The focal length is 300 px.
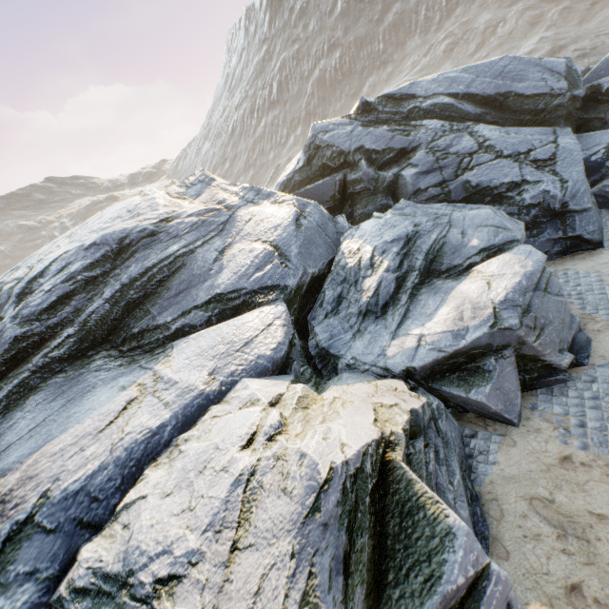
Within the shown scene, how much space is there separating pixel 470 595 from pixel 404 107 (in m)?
17.5

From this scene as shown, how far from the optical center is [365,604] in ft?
8.81

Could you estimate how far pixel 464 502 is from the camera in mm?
4789

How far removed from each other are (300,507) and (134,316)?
8390 millimetres

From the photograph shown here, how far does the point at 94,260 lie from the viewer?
1005 cm

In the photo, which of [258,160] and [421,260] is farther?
[258,160]

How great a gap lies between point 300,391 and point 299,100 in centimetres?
8536

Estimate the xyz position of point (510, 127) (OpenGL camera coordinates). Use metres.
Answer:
(8.23, 7.05, -12.16)

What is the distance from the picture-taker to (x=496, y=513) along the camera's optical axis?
515 centimetres

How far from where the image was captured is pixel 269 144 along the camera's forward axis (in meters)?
75.8

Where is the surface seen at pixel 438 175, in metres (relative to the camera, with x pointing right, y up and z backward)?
(5.23, 5.04, -11.91)

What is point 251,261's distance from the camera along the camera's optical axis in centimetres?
924

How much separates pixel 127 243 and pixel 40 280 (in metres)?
3.10

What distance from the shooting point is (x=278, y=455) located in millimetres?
3578

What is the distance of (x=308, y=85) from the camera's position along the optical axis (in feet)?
240

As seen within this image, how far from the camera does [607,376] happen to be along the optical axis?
646 centimetres

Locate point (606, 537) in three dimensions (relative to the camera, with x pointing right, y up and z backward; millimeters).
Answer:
(4407, -3394, -4441)

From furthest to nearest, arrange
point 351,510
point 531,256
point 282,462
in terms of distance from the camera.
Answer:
point 531,256, point 282,462, point 351,510

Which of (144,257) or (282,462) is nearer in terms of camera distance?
(282,462)

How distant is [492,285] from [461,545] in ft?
18.7

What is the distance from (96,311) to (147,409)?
4.75 meters

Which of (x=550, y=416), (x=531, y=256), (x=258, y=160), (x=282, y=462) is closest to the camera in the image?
(x=282, y=462)

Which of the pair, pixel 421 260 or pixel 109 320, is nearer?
pixel 421 260
